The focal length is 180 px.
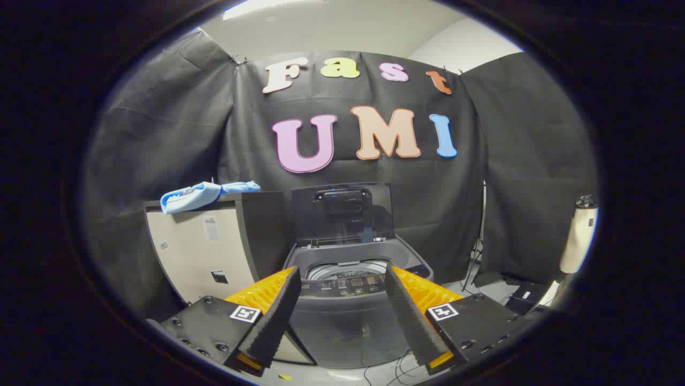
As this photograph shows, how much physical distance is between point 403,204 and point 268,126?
0.797 m

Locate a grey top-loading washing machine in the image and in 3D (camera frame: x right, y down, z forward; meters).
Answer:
(348, 301), at (0.004, 0.235, 0.302)

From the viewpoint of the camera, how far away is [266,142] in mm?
748

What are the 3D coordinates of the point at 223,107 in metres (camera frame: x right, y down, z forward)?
(-0.646, -0.560, 0.622)

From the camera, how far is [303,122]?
2.437 ft

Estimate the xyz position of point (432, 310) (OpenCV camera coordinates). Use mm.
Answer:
(43, 63, 62)

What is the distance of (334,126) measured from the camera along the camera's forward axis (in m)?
0.746

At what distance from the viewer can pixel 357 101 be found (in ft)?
2.440

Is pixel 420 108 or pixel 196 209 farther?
pixel 420 108

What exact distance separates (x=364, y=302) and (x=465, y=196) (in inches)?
34.34

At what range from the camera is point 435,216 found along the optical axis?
0.821m

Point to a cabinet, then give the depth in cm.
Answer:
[214, 252], 28.1 cm

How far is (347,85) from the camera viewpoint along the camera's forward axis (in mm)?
740

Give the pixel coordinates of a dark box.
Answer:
[522,297]

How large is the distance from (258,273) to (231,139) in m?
0.764

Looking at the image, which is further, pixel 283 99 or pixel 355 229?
pixel 283 99

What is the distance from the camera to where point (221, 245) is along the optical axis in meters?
0.281

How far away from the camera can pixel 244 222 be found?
0.284 meters

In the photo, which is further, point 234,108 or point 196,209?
point 234,108

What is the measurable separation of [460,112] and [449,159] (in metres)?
0.409
